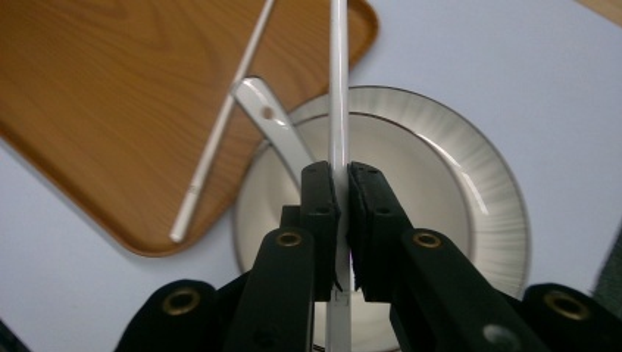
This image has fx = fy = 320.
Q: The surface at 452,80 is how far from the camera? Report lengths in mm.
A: Around 269 mm
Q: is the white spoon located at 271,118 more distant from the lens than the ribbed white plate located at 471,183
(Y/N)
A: N
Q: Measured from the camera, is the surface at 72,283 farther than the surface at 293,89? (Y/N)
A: N
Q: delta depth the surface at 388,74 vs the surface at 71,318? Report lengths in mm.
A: Around 73 mm
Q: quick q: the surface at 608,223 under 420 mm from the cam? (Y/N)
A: Y
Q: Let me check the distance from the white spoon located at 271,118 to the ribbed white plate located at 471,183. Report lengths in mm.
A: Around 152 mm
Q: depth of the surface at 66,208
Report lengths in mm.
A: Around 215 mm
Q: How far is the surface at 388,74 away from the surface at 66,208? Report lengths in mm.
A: Around 259 mm
